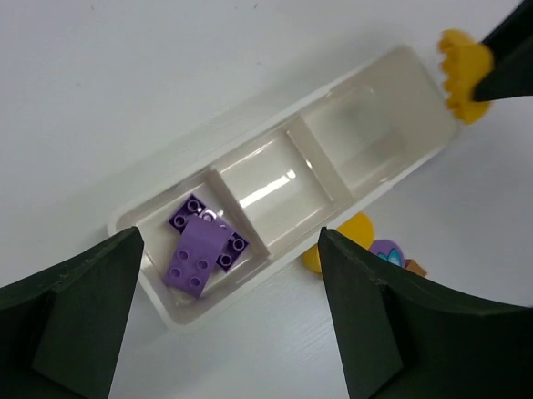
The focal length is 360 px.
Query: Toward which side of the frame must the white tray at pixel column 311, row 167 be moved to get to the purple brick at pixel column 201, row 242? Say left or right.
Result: Left
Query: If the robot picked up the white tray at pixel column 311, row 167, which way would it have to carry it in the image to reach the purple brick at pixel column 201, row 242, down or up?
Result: Down
